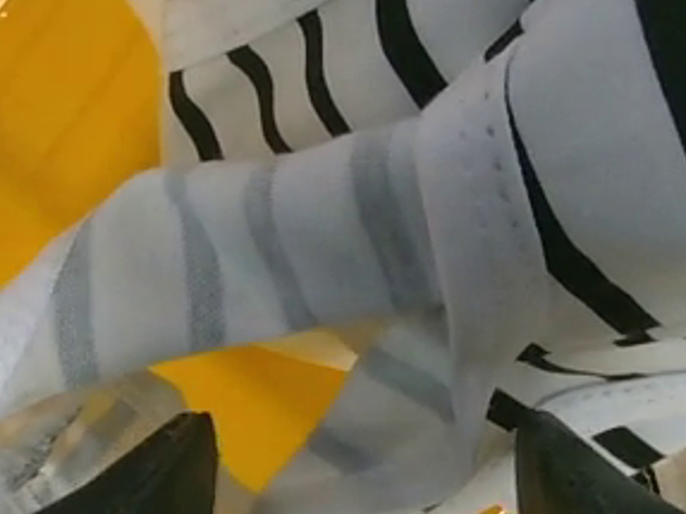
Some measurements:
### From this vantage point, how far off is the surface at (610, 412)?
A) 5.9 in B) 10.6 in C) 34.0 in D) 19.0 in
A) 5.9 in

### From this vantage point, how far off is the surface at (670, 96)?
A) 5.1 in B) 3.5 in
B) 3.5 in

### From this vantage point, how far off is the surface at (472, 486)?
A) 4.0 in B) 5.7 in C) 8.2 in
B) 5.7 in

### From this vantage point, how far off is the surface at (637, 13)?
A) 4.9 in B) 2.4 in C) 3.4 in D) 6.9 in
C) 3.4 in

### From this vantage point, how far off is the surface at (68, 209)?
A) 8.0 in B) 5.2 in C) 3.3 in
A) 8.0 in

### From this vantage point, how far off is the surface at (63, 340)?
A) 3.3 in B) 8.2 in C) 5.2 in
C) 5.2 in

